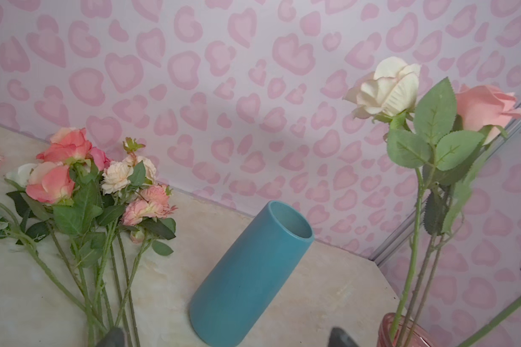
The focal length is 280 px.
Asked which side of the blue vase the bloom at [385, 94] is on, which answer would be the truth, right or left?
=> right
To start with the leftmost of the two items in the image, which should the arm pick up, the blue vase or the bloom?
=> the blue vase
